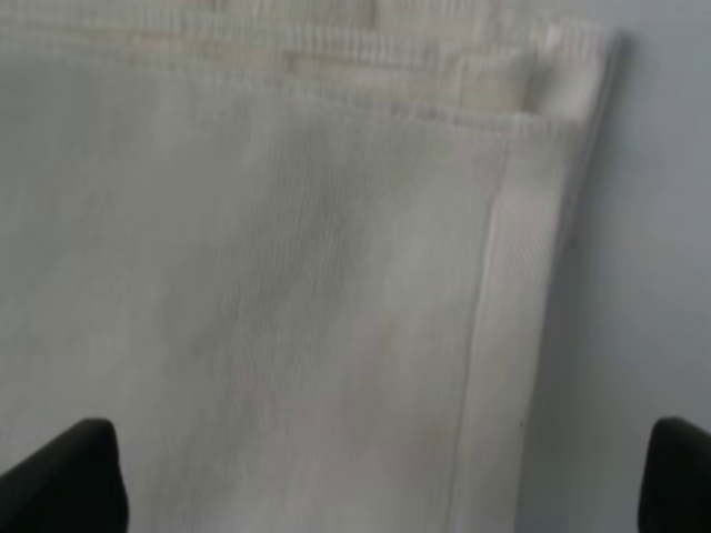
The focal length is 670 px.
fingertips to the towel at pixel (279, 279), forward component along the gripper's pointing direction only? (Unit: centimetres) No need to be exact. The towel at pixel (279, 279) is 8 centimetres ahead.
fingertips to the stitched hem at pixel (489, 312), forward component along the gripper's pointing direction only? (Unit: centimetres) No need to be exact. The stitched hem at pixel (489, 312) is 8 centimetres ahead.
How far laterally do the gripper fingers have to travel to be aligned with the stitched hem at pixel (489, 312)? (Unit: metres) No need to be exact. My estimate is 0.04 metres to the right.
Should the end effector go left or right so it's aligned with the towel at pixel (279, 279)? Left for the towel at pixel (279, 279).
